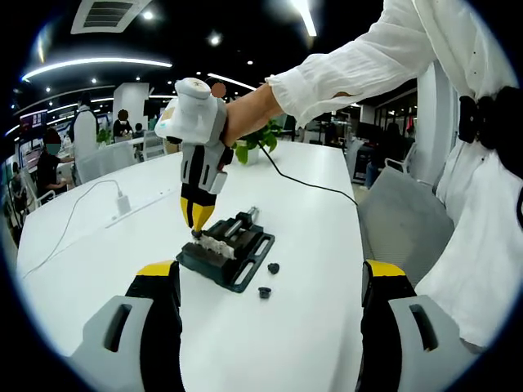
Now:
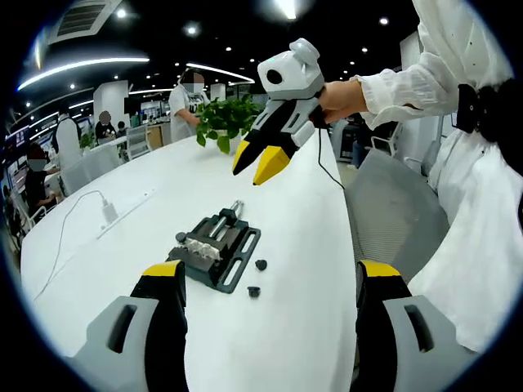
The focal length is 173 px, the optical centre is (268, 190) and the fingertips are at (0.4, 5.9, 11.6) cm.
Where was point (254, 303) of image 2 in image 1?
[264, 303]
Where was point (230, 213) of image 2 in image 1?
[246, 217]
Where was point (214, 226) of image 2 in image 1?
[230, 227]
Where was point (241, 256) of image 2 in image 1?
[254, 259]
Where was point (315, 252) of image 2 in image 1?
[326, 260]
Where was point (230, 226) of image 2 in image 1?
[245, 230]
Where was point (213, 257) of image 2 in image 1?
[227, 256]
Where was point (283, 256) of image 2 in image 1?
[296, 262]
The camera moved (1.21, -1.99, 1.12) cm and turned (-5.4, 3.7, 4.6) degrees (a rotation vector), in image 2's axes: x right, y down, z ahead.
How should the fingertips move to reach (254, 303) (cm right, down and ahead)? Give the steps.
Same point in image 1: (264, 303)
Lens distortion: too large to triangulate
Depth by eye: about 20.6 cm
Right of the camera: about -1.9 cm
Down from the camera: about 15.9 cm
Offset = (right, down, depth) - fingertips = (-1.9, 15.9, 20.6) - (0.4, 5.9, 11.6) = (-2.3, 10.0, 9.0) cm
Is that point where the fingertips would close? no
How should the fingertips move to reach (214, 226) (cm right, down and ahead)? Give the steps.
Same point in image 1: (230, 227)
Lens distortion: small
With the camera's turn undone = (230, 227) rotated by (5.4, -3.7, -4.6) degrees = (221, 214)
Shift in y = 214 - 226 = -12 px
Pixels from centre = 214 - 190 = 24 px
Depth = (focal length * move down - pixels from centre * move ahead) / shift = (173 * (-1.99) - 24 * 1.12) / (-12) = (-344.27 - 26.88) / (-12) = -371.15 / (-12) = 30.9 cm
Right of the camera: about -10.1 cm
Down from the camera: about 6.8 cm
Offset = (right, down, depth) - fingertips = (-10.1, 6.8, 30.9) - (0.4, 5.9, 11.6) = (-10.5, 0.9, 19.3) cm
Is that point where the fingertips would close? no
